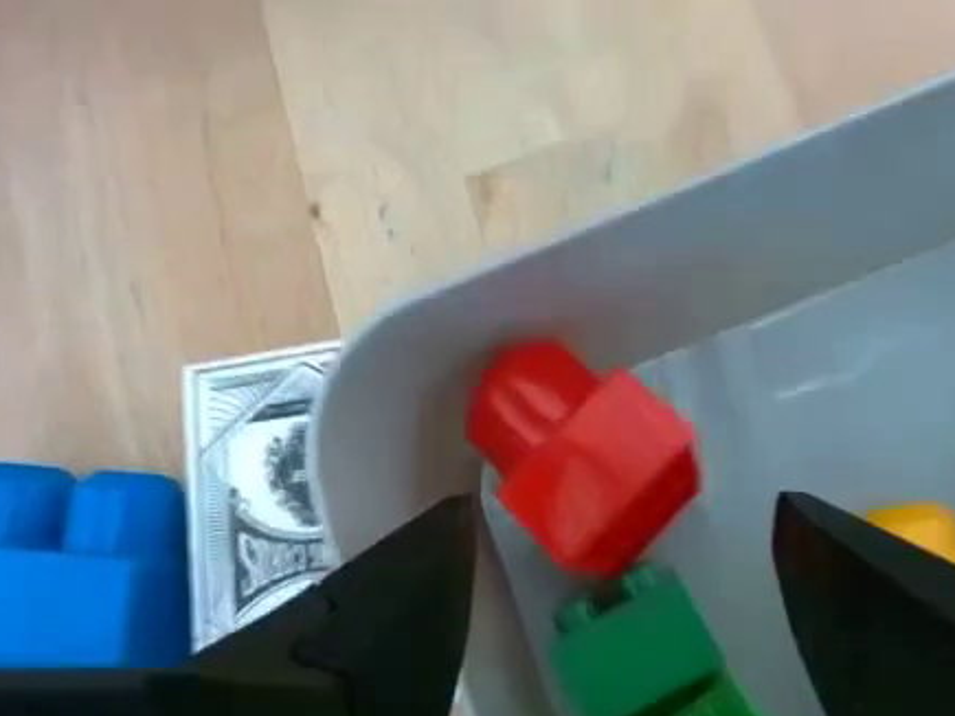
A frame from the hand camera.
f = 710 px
**Would you mind estimating how wide the red brick at pixel (585, 464) is, in cm? A rough figure will do.**
3cm

**How long is the red brick at pixel (585, 464), as best you can tell, in cm? A rough figure will do.**
4cm

**Work out how far the grey bin is from the camera's viewpoint. Answer in cm. A rough figure will do.**
14cm

**What's the distance between the green brick at pixel (661, 668) and the red brick at pixel (585, 464), in cm? A rough figure will do.**
5cm

